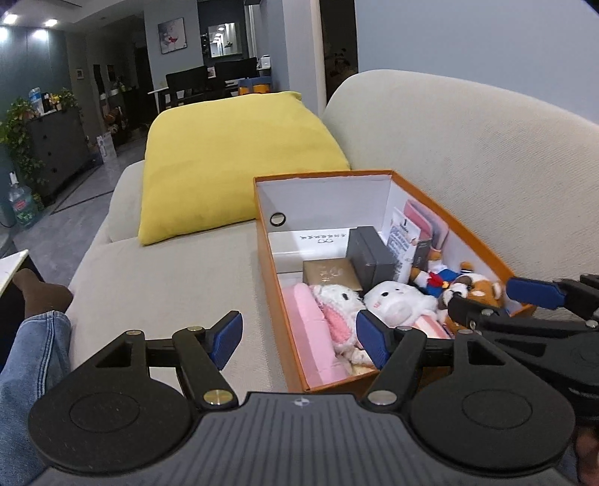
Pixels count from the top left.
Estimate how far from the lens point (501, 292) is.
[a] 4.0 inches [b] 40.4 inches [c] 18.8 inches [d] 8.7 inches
d
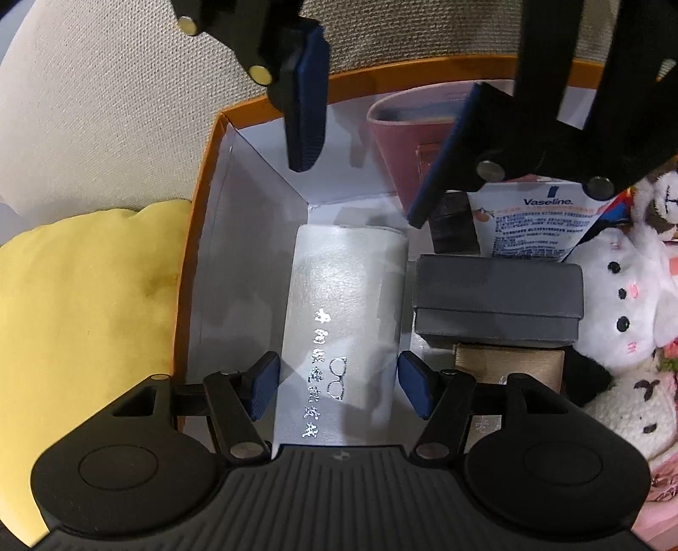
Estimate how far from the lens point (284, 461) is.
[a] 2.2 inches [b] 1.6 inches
a
